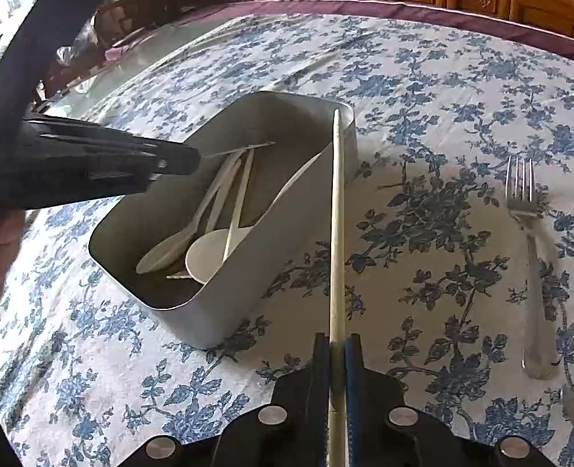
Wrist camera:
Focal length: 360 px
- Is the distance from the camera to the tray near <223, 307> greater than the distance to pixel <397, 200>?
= no
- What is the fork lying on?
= The fork is lying on a cloth with a blue floral pattern.
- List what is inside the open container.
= Light-coloured spoons and thin sticks or handles
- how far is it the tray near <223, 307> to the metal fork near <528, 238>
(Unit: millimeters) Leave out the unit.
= 213
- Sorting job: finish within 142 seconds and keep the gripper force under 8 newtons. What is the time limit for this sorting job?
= 142 seconds
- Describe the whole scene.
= A table is covered with a white cloth printed with blue flowers. A grey bin holding light-coloured utensils sits on the left, and a metal fork lies on the right. A long thin stick stands out in the foreground near the dark gripper jaws, and another dark object reaches in from the left.
